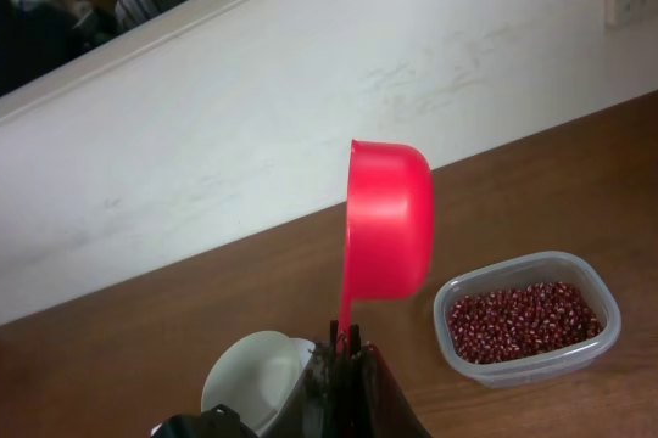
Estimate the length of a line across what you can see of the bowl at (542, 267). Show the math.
True span ≈ 16.2 cm
Edge pixels: (440, 344), (611, 295)
Span in pixels = √((611 − 440)² + (344 − 295)²) = 178 px
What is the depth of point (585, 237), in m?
0.496
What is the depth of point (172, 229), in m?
0.772
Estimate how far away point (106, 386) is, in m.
0.634
